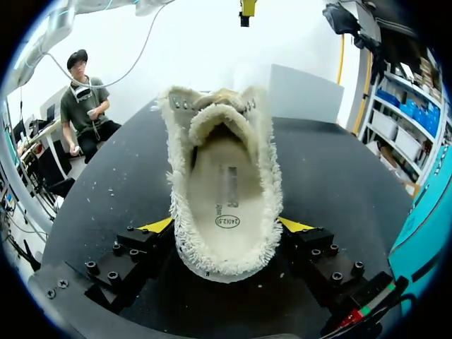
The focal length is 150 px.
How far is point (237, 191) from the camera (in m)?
0.124
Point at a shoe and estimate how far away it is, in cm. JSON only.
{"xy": [226, 141], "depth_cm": 15.4}
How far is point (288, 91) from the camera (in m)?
0.323
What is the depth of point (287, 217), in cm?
13.0
